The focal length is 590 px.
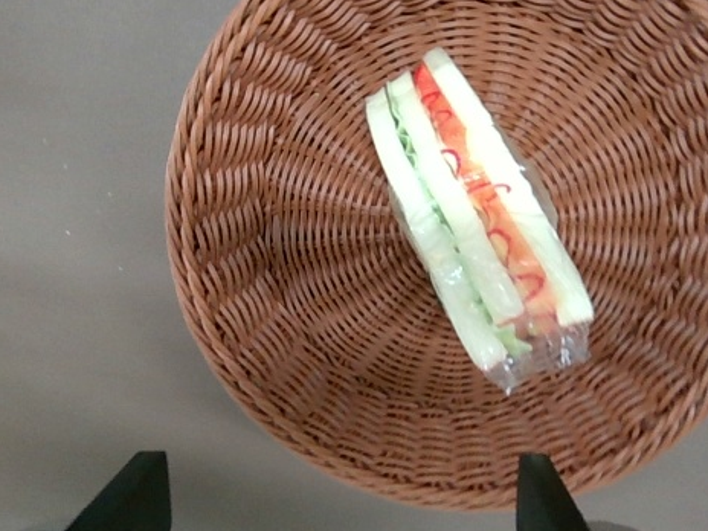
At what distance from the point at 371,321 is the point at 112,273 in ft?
0.518

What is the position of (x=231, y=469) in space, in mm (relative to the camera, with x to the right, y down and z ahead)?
(-78, 130, 381)

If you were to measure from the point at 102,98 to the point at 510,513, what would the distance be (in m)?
0.344

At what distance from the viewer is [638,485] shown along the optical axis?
0.348 metres

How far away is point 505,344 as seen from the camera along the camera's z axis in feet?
0.667

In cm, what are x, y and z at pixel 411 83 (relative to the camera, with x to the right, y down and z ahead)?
(2.3, -7.4, 24.0)

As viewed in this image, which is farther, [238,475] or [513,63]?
[238,475]

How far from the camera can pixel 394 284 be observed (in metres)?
0.325

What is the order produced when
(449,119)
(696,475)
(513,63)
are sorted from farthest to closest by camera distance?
(696,475), (513,63), (449,119)

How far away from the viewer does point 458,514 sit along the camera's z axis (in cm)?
36.8

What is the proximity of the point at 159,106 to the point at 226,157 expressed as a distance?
0.067 metres

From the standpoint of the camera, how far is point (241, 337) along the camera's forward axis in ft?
1.027

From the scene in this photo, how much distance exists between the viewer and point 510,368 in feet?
0.667

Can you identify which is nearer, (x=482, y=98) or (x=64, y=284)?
(x=482, y=98)

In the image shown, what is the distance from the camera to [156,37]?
32.5cm

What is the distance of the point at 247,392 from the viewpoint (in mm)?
305

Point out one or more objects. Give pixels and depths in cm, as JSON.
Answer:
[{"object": "sandwich", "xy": [478, 214], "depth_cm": 21.3}, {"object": "basket", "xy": [283, 357], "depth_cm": 32.6}]

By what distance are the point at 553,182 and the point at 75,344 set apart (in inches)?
11.73
